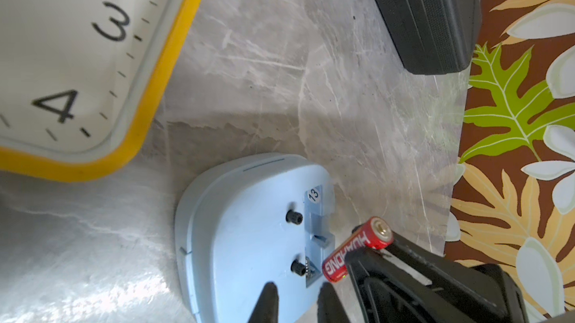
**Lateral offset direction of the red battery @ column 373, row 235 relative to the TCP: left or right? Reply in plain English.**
To center on the red battery, the arm must translate right.

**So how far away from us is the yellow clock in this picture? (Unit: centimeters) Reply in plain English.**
The camera is separated from the yellow clock by 7.7 cm.

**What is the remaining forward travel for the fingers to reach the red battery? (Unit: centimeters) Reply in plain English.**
For the fingertips to be even with the red battery, the arm must advance 3.3 cm.

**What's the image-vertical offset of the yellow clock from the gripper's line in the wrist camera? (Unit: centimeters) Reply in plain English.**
In the gripper's frame, the yellow clock sits relative to its pointing line, up or down, at 8.9 cm up.

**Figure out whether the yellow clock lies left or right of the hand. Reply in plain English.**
Relative to my fingers, the yellow clock is on my left.

